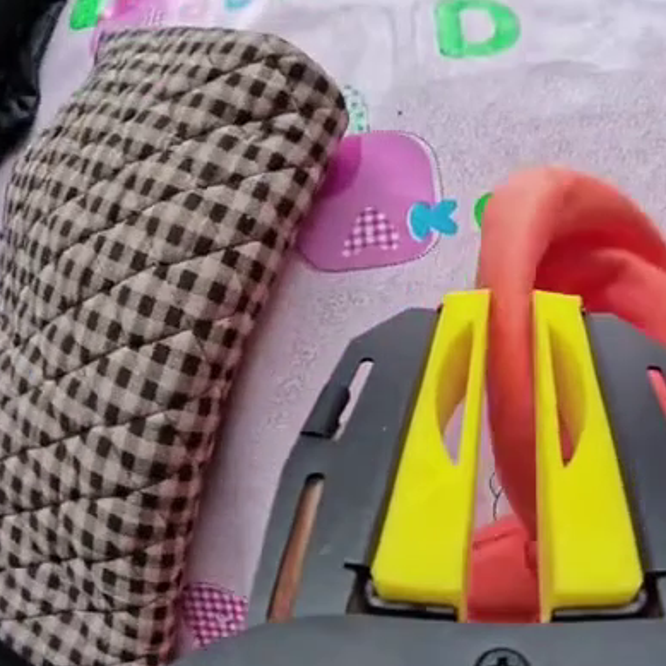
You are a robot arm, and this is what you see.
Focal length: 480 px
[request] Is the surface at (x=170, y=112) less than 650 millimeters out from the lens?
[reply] Yes
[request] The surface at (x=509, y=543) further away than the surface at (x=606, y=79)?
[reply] No
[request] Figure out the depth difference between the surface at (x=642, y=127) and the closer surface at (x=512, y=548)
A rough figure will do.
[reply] Depth difference is 47 millimeters.
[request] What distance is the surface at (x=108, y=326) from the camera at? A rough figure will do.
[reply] I'd estimate 327 millimeters.
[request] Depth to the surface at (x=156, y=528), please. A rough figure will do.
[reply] The surface at (x=156, y=528) sits about 326 millimeters away.
